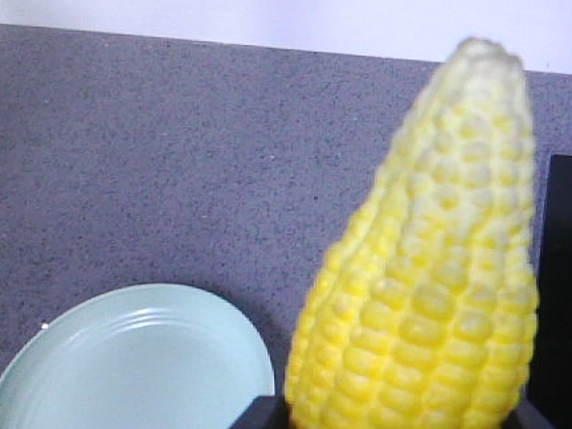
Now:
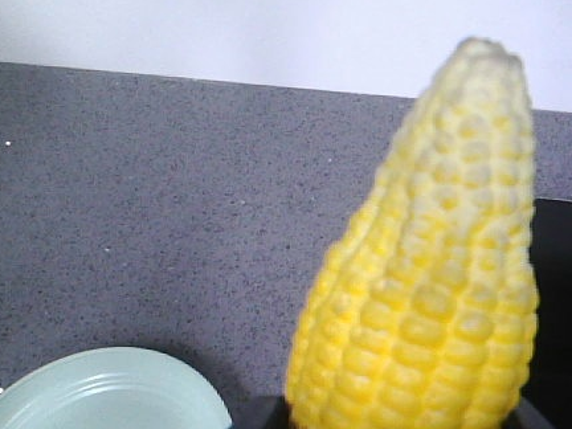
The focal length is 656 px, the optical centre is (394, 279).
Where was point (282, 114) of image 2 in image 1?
[309, 76]
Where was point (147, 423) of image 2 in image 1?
[186, 353]
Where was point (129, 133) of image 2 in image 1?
[162, 92]
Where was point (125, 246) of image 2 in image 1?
[160, 197]
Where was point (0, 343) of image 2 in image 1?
[44, 283]
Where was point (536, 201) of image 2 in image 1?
[554, 157]
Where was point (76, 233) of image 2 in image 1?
[113, 184]
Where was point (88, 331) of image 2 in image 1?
[127, 273]
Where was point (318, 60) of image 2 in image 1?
[345, 23]
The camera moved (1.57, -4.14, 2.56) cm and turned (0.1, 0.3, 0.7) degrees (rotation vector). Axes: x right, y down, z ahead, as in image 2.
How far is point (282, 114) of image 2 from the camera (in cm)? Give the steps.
Match in image 1: (309, 76)
Lens distortion: small
Without the rotation = (309, 76) rotated by (-0.1, -0.3, -0.7) degrees = (303, 78)
Parallax in y = 78 - 114 = -36 px
Pixels from centre = 78 - 279 = -201 px
Depth = (focal length × move down - pixels from centre × move ahead) / parallax = (656 × (-4.14) - (-201) × 2.56) / (-36) = (-2715.84 - (-514.56)) / (-36) = -2201.28 / (-36) = 61.1 cm
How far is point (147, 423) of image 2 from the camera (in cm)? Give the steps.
Match in image 1: (186, 353)
Lens distortion: small
Without the rotation = (186, 353) rotated by (-0.1, -0.3, -0.7) degrees = (183, 357)
Parallax in y = 357 - 423 = -66 px
Pixels from centre = 357 - 279 = 78 px
Depth = (focal length × move down - pixels from centre × move ahead) / parallax = (656 × (-4.14) - 78 × 2.56) / (-66) = (-2715.84 - 199.68) / (-66) = -2915.52 / (-66) = 44.2 cm
